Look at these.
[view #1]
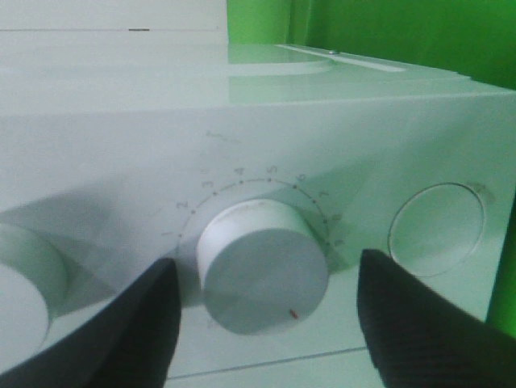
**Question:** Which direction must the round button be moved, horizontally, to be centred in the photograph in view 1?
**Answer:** left

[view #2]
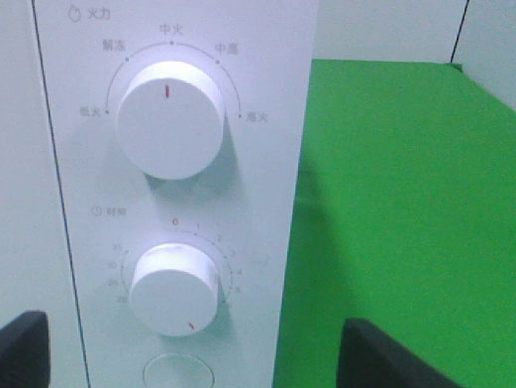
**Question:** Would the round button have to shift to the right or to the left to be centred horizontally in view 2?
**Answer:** right

